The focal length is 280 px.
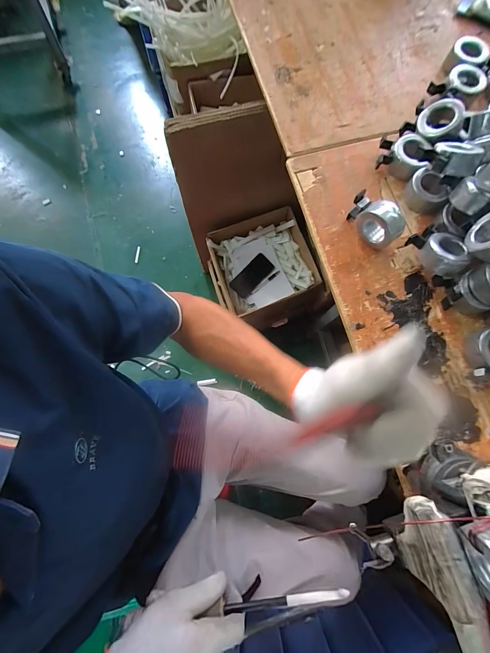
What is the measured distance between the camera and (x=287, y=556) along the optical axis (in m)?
0.510

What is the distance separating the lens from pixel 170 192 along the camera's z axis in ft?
4.785

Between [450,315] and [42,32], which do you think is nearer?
[450,315]

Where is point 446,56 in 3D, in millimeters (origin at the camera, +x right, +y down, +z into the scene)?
(433, -579, 608)

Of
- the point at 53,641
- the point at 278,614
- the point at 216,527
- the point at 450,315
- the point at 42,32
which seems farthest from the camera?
the point at 42,32

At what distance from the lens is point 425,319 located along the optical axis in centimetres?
47.0

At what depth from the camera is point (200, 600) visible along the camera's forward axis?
12.91 inches

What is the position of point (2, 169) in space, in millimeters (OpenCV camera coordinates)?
(-1266, -821, 1477)

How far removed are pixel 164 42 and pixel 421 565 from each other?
1.352 m

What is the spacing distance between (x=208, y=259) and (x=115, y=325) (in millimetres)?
904

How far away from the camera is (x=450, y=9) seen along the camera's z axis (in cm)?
65.8

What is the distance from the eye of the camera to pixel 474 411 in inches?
17.42

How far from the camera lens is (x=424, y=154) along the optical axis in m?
0.468

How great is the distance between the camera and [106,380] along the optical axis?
0.282 m

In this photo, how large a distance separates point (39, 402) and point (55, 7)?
253.7 centimetres

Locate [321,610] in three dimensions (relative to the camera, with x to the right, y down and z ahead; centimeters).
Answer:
(22.6, 83.5, 83.2)

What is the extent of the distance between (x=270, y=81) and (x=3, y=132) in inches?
66.11

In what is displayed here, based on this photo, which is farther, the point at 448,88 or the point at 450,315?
the point at 448,88

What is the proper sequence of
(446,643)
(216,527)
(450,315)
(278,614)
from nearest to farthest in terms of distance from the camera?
1. (450,315)
2. (216,527)
3. (446,643)
4. (278,614)

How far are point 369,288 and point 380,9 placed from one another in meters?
0.704

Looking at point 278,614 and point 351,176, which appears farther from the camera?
point 278,614

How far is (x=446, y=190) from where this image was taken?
1.596ft

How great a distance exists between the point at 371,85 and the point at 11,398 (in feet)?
2.642
